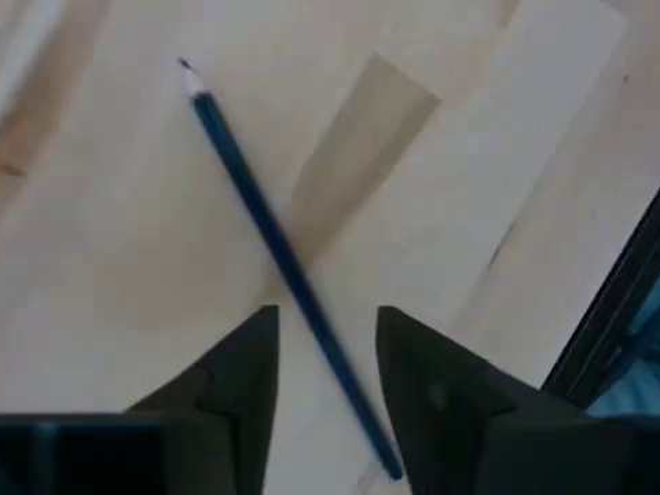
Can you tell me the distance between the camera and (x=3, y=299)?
0.459 ft

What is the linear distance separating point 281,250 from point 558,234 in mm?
117

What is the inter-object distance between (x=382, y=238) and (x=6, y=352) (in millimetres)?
139

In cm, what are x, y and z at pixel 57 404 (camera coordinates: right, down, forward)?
(-9.5, 5.5, 14.7)

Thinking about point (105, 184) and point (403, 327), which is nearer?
point (403, 327)

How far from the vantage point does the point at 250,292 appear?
6.33 inches

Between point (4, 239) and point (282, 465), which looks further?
point (282, 465)

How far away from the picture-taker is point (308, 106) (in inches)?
6.31

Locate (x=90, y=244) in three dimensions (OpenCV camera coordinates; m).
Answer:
(-0.082, -0.001, 0.145)

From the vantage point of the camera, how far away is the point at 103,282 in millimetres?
148

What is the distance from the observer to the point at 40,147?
5.47 inches

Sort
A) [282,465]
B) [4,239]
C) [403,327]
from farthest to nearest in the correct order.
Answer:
[282,465] → [4,239] → [403,327]

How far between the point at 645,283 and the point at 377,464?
14.0 centimetres

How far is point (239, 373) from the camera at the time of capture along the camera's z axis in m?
0.069

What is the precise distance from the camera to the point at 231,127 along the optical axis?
15.4 cm

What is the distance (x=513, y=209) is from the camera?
185mm
